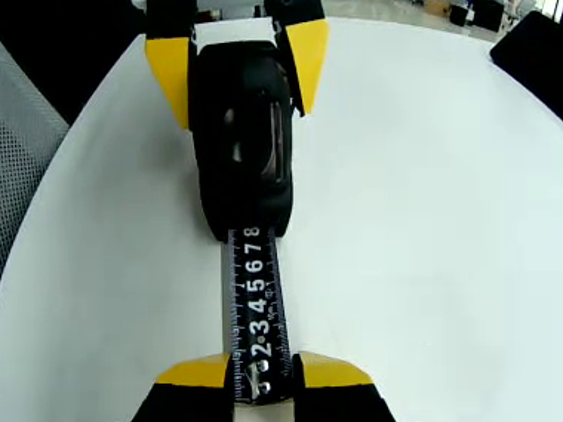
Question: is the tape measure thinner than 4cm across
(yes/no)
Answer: yes

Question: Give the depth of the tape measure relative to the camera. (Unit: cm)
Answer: 11.3cm, roughly.

